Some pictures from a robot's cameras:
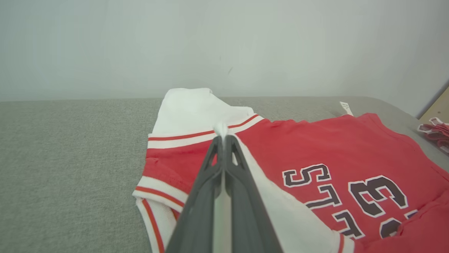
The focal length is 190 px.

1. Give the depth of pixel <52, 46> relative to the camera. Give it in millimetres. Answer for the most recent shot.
338
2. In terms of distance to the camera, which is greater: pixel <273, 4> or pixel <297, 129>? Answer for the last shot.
pixel <273, 4>
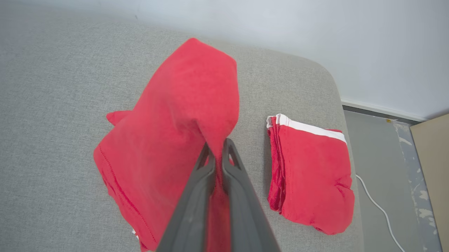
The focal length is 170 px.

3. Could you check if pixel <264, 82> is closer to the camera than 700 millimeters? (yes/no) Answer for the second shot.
Yes
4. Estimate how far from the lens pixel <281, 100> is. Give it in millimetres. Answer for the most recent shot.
326
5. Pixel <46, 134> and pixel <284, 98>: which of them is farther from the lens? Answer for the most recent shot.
pixel <284, 98>
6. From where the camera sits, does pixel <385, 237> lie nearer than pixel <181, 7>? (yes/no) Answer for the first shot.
Yes
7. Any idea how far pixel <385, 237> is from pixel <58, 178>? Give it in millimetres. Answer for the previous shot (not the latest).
320
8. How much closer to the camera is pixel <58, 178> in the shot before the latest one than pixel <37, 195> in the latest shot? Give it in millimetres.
52
